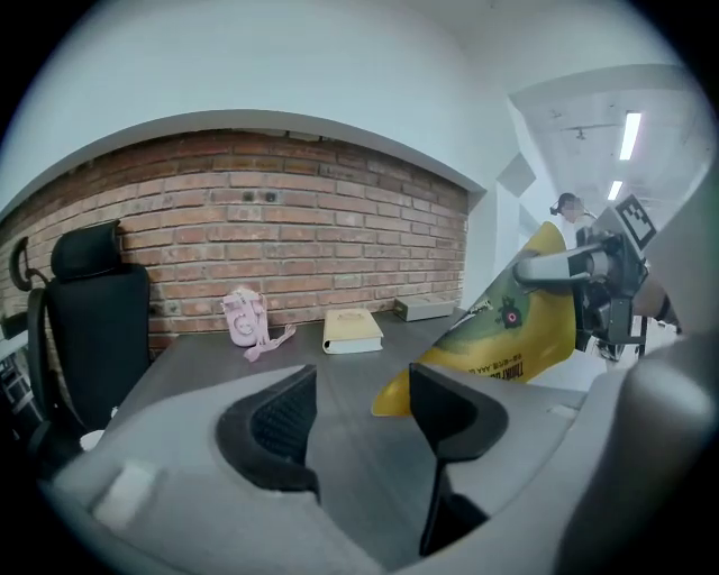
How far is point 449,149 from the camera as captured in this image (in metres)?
0.59

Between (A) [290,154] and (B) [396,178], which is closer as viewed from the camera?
(A) [290,154]

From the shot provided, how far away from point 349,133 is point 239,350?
747mm

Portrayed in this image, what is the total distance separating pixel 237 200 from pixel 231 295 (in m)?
0.32

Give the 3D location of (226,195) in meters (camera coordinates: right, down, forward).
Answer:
(-0.431, -0.281, 0.416)

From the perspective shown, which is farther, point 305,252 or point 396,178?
point 396,178

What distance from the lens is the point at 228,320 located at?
39.0cm

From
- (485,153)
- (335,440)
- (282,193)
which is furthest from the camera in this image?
(485,153)

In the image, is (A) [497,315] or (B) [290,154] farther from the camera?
(B) [290,154]

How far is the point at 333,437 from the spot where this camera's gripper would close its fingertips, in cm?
21.1

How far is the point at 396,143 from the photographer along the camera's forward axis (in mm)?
494

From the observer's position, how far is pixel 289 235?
531 mm

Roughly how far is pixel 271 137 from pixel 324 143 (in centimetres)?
18.9

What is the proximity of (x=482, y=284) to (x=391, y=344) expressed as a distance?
76.9cm

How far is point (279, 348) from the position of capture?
434mm

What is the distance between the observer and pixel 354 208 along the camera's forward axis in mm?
612

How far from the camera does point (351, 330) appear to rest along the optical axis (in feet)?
1.56

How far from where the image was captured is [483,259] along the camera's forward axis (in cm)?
87.3

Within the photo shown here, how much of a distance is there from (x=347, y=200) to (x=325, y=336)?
483mm

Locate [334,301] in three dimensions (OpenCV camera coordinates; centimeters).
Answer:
(-10.9, 6.7, 64.5)

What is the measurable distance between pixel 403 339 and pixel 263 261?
52.2 centimetres

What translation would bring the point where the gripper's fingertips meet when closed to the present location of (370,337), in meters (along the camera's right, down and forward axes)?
(0.013, 0.091, 0.335)

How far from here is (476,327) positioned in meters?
0.16

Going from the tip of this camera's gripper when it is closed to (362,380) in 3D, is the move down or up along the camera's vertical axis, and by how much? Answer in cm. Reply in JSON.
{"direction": "down", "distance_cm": 15.6}

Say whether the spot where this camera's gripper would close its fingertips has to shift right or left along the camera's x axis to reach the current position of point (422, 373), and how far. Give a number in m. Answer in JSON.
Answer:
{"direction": "right", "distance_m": 0.024}

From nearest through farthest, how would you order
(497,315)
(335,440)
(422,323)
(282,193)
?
(497,315), (335,440), (282,193), (422,323)

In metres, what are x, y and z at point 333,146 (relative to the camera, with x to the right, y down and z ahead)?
(-0.110, -0.514, 0.524)
